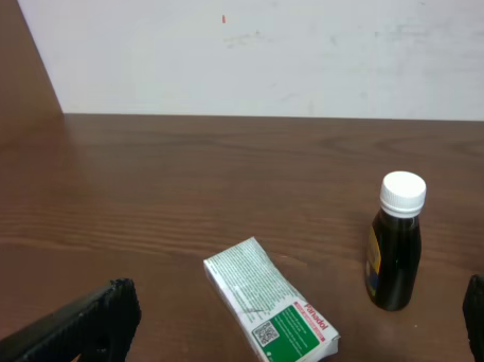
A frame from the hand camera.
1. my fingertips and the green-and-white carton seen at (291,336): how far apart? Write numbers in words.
one hundred fifty-three millimetres
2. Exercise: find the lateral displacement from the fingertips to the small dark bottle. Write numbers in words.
seventy-two millimetres to the right
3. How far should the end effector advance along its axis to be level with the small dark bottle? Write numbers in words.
one hundred twenty-five millimetres
